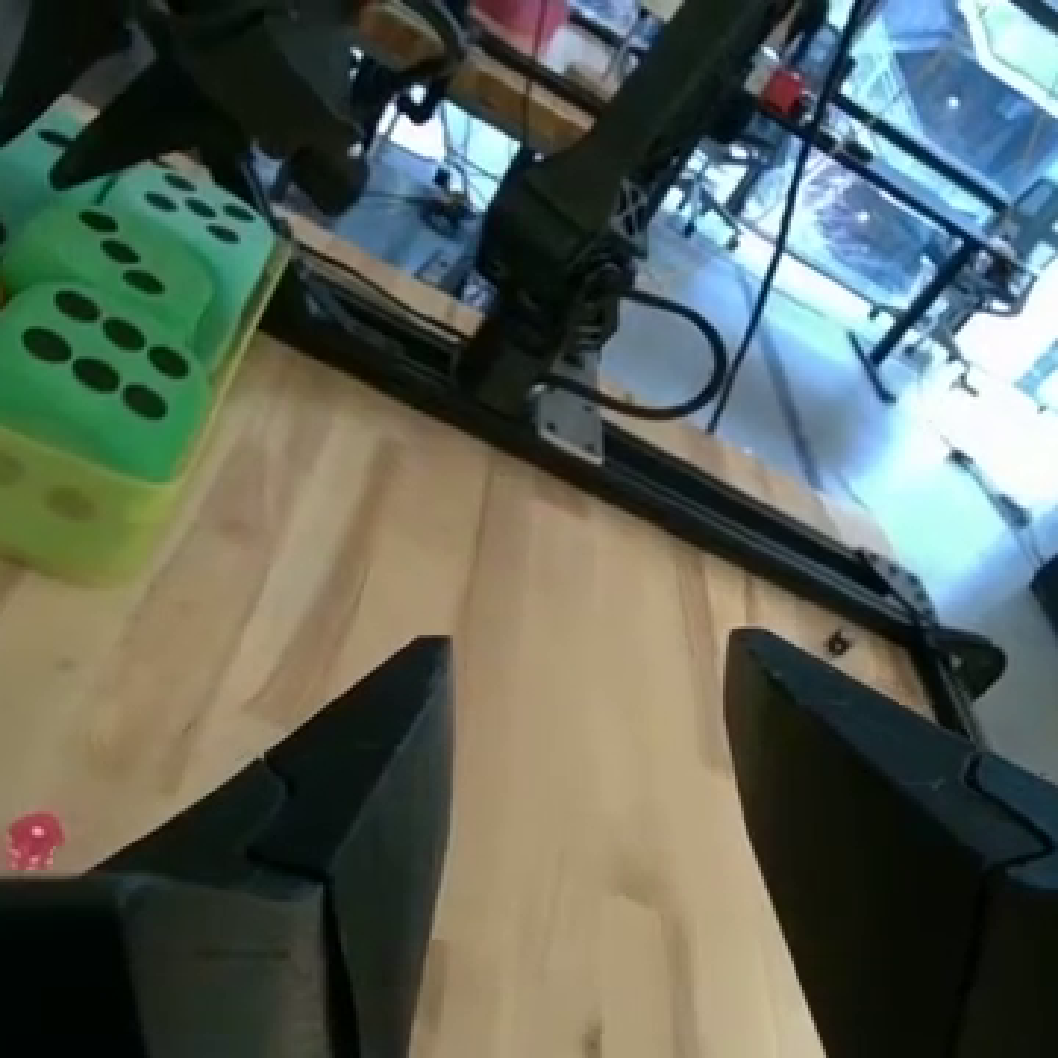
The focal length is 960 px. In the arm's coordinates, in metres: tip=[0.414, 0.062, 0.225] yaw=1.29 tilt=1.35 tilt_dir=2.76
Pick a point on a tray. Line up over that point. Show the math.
Tray: at (27, 483)
Going straight down, the gripper lands: below the image
Offset right in the image: about -0.124 m
Offset up in the image: about 0.212 m
Image right, in the arm's axes = (cos(yaw), sin(yaw)) = (cos(1.29), sin(1.29)) = (0.277, 0.961)
Image up, in the arm's axes = (-sin(yaw), cos(yaw)) = (-0.961, 0.277)
Move = offset right * image right + offset up * image up = -0.124 * (0.277, 0.961) + 0.212 * (-0.961, 0.277) = (-0.238, -0.060) m
New position = tip + move = (0.414, 0.062) + (-0.238, -0.060) = (0.176, 0.002) m
Distance to move = sqrt((-0.238)^2 + (-0.060)^2) = 0.245 m
Lined up to begin with (within 0.02 m)? 0.245 >= 0.02, so no
